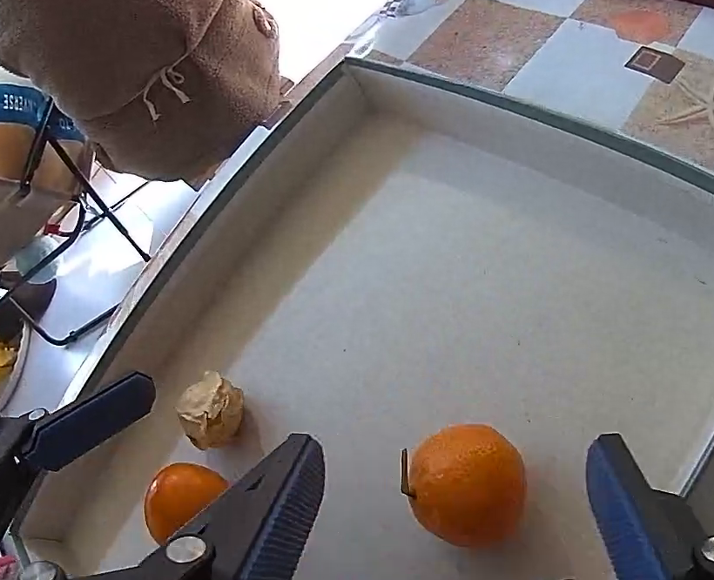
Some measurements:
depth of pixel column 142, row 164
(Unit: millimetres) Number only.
891
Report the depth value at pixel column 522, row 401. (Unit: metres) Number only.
0.166
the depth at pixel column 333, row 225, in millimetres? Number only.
236
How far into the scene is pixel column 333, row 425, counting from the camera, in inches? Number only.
7.6
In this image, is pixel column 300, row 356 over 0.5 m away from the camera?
Nope
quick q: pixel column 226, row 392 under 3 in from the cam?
Nope
